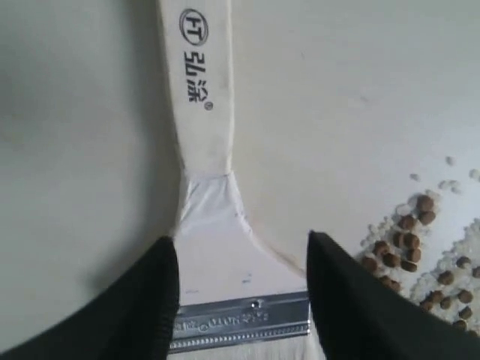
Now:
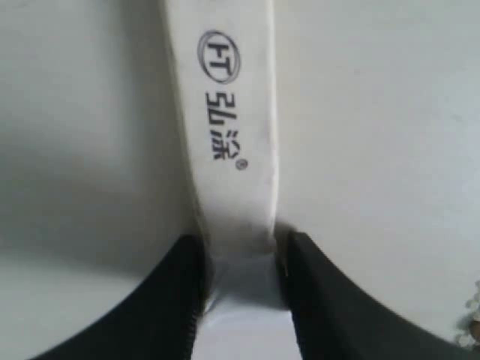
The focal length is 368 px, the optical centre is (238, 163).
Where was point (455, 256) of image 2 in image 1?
[346, 205]
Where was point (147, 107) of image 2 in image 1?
[145, 55]
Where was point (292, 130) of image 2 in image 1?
[246, 91]
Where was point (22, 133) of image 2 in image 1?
[47, 58]
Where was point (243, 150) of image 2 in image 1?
[209, 95]
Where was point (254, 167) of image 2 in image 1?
[217, 109]
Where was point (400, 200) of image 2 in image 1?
[313, 156]
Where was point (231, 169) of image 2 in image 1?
[201, 109]
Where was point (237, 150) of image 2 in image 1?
[205, 95]
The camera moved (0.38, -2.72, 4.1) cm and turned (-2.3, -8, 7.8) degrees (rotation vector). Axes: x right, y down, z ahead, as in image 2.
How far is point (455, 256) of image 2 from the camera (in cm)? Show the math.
In image 1: (346, 205)
Lens distortion: small
With the camera's turn undone = (346, 205) rotated by (2.3, 8, -7.8) degrees = (408, 173)
Shift in y = 173 − 256 = -83 px
Pixels from centre = 173 − 163 = 10 px
Depth = (focal length × move down − pixels from centre × move ahead) ÷ shift = (368 × (-2.72) − 10 × 4.1) ÷ (-83) = (-1000.96 − 41) ÷ (-83) = -1041.96 ÷ (-83) = 12.6 cm
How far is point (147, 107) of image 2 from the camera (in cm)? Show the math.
In image 1: (145, 55)
Lens distortion: small
With the camera's turn undone = (145, 55) rotated by (2.3, 8, -7.8) degrees = (183, 52)
Shift in y = 52 − 107 = -55 px
Pixels from centre = 52 − 163 = -111 px
Depth = (focal length × move down − pixels from centre × move ahead) ÷ shift = (368 × (-2.72) − (-111) × 4.1) ÷ (-55) = (-1000.96 − (-455.1)) ÷ (-55) = -545.86 ÷ (-55) = 9.9 cm
